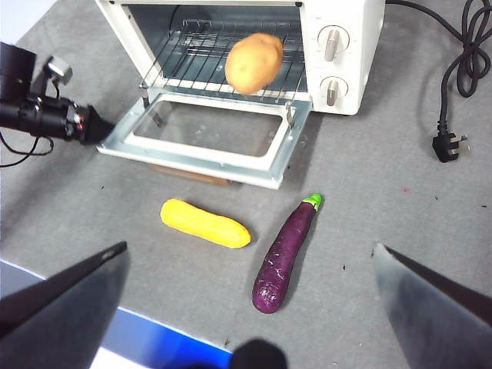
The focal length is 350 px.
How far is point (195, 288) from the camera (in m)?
0.44
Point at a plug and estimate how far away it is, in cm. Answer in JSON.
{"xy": [450, 144], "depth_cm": 44.0}
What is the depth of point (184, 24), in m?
0.62
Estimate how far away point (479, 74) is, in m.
0.52
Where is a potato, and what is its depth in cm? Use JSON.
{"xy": [254, 63], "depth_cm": 44.1}
